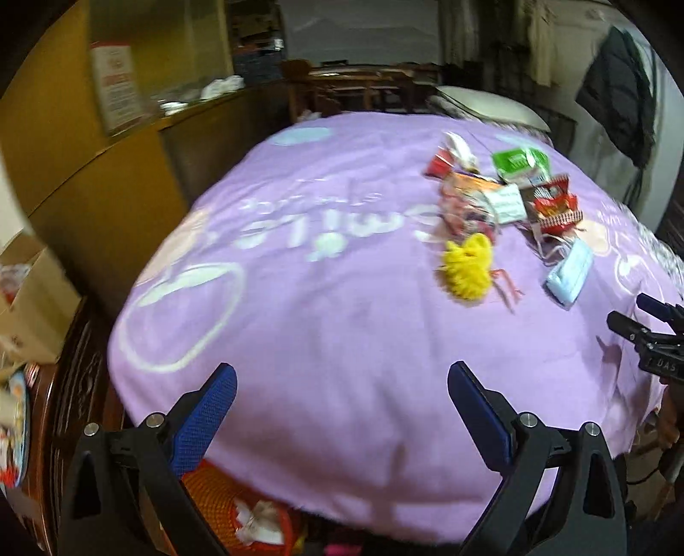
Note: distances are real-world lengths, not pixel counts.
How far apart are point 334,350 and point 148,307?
0.20 meters

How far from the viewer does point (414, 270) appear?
0.761 feet

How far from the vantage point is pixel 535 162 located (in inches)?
9.47

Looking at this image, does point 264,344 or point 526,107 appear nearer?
point 264,344

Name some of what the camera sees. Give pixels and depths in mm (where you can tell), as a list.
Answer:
- purple blanket [321, 325]: 202 mm
- orange mesh basket [222, 505]

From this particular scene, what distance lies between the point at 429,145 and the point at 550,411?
1.624 feet

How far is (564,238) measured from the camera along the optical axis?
21.1cm

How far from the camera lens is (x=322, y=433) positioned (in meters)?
0.16

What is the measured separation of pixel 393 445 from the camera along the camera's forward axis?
14.8 centimetres

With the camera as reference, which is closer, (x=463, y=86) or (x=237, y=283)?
(x=237, y=283)

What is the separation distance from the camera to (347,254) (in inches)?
9.89

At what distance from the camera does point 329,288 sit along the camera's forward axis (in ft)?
0.74

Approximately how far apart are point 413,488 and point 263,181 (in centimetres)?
42.4

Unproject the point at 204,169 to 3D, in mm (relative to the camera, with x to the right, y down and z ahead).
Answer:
(-284, -249, 446)

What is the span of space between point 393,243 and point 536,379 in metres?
0.18

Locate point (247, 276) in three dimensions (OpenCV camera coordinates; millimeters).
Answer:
(-92, -14, 241)

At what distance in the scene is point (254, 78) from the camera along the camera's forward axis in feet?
7.55

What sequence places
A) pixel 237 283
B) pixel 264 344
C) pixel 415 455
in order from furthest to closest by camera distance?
pixel 237 283 > pixel 264 344 > pixel 415 455
